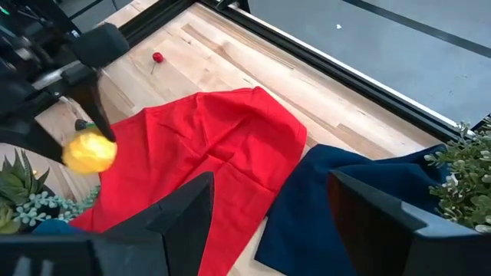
how much distance between gripper fingers and the navy cloth @ 301,249
Report lengths in m. Reply in plain English. The navy cloth @ 301,249 is located 0.276 meters from the end effector's fingertips.
